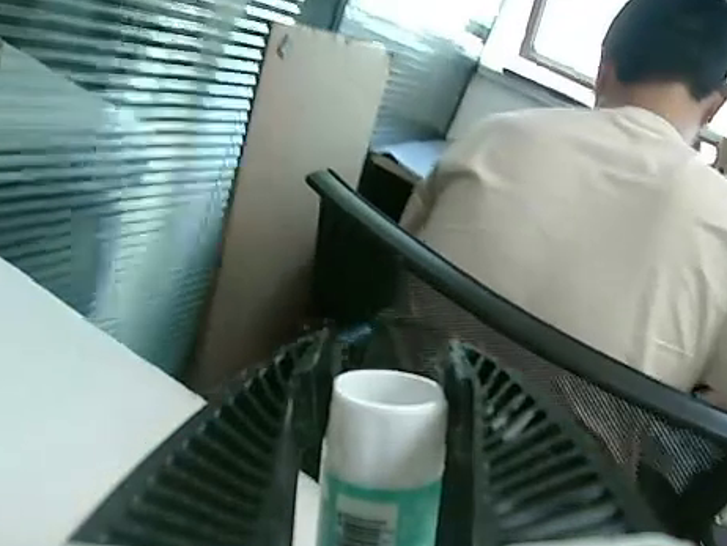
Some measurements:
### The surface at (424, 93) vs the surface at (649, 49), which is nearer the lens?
surface at (649, 49)

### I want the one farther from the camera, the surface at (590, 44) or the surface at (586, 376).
surface at (590, 44)

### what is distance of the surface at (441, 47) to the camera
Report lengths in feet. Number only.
5.4

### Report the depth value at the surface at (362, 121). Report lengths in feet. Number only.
4.6

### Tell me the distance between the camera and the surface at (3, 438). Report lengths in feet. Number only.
1.7

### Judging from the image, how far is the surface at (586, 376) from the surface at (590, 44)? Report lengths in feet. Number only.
5.4

